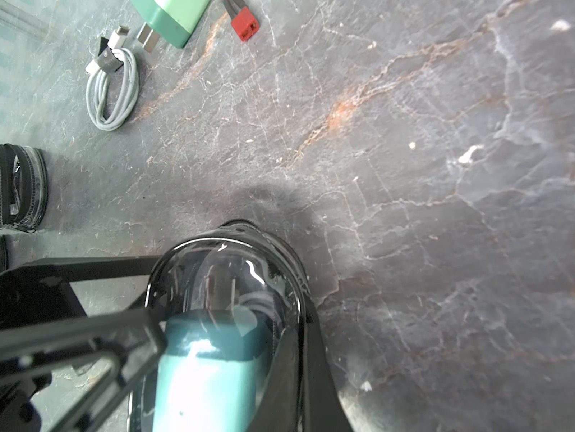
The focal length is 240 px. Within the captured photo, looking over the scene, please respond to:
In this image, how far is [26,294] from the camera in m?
0.135

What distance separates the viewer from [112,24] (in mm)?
237

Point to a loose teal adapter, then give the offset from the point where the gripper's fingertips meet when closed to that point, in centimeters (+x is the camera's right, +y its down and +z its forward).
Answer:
(174, 19), offset (-7.9, -17.0, 6.3)

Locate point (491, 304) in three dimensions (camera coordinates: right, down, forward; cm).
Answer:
(7.1, 2.9, 8.2)

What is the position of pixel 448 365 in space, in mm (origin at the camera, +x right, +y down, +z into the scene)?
(59, 51, 87)

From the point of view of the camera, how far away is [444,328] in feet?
0.290

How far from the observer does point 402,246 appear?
0.097 metres

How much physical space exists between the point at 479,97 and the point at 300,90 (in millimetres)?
78

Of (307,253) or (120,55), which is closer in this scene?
(307,253)

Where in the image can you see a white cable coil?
[111,88]

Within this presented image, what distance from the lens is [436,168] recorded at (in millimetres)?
93

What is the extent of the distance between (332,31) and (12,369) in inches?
6.59

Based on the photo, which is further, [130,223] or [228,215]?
[130,223]

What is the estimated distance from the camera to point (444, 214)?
0.297ft

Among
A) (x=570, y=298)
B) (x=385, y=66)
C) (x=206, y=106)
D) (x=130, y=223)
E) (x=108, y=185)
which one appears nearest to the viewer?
(x=570, y=298)

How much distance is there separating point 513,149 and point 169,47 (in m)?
0.225

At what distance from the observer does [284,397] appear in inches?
2.64

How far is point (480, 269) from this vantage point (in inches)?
3.31

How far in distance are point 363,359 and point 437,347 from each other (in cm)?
2.9
